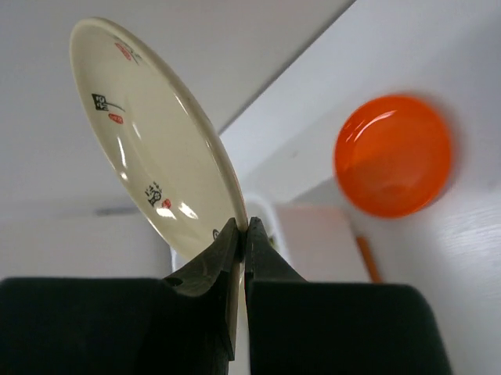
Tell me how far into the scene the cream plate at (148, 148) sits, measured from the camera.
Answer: ~206 mm.
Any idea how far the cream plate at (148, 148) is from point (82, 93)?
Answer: ~52 mm.
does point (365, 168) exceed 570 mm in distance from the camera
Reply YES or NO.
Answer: NO.
